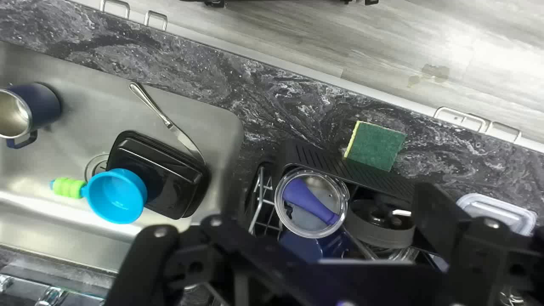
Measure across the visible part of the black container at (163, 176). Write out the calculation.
Real size ~ 21.1 cm
Edge pixels: (110, 154), (202, 198)
Size in pixels = sqrt((202 - 110)**2 + (198 - 154)**2) = 102 px
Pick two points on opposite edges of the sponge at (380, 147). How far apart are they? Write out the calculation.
Real size ~ 8.4 cm
Edge pixels: (350, 137), (397, 153)
Size in pixels = sqrt((397 - 350)**2 + (153 - 137)**2) = 50 px
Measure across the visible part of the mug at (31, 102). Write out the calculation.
Real size ~ 9.3 cm
Edge pixels: (31, 83), (31, 132)
Size in pixels = 132 - 83 = 49 px
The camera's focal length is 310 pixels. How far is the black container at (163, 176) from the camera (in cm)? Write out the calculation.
Depth = focal length * real size / size in pixels = 310 * 21.1 / 102 = 64.1 cm
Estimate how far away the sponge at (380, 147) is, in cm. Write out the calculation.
Depth = focal length * real size / size in pixels = 310 * 8.4 / 50 = 52.1 cm
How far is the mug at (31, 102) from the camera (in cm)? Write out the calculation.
Depth = focal length * real size / size in pixels = 310 * 9.3 / 49 = 58.8 cm
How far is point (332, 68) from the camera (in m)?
1.357
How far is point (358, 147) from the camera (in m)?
0.522
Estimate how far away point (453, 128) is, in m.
0.526
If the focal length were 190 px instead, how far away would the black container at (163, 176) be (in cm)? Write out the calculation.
Depth = focal length * real size / size in pixels = 190 * 21.1 / 102 = 39.3 cm
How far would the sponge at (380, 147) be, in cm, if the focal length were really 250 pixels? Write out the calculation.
Depth = focal length * real size / size in pixels = 250 * 8.4 / 50 = 42.0 cm
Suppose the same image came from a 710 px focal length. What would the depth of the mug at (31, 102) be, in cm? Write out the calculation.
Depth = focal length * real size / size in pixels = 710 * 9.3 / 49 = 134.8 cm
